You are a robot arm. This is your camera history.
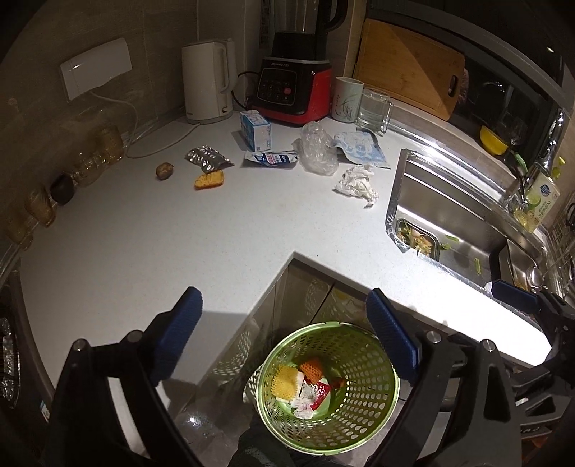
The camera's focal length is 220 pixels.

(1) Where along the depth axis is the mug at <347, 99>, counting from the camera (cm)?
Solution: 53.9 cm
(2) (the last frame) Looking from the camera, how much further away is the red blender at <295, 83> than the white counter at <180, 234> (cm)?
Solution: 15.9 cm
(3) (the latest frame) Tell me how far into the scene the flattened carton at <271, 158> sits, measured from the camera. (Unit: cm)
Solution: 42.1 cm
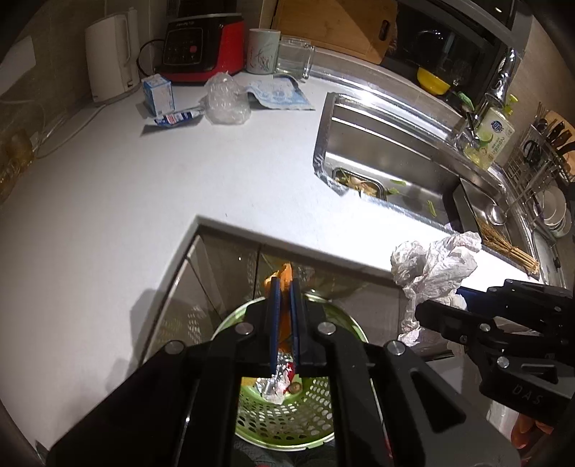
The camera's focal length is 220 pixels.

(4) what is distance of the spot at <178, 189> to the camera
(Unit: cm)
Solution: 23.6 cm
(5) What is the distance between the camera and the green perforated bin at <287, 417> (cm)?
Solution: 34.1 cm
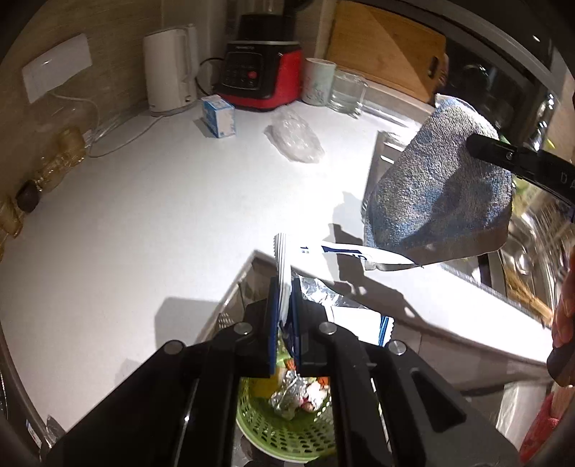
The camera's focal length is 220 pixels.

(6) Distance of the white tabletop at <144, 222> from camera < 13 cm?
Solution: no
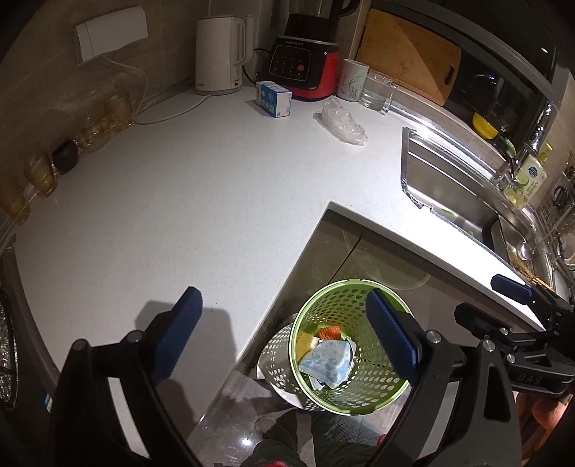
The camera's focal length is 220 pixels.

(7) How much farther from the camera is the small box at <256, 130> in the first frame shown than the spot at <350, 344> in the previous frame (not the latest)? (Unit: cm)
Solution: 34.9 cm
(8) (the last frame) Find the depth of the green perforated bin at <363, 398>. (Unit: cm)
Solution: 33.4 cm
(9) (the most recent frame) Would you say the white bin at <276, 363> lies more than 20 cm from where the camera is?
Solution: yes
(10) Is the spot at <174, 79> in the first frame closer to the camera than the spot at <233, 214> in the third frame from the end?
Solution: no
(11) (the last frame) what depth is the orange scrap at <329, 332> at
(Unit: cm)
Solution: 57.3 cm
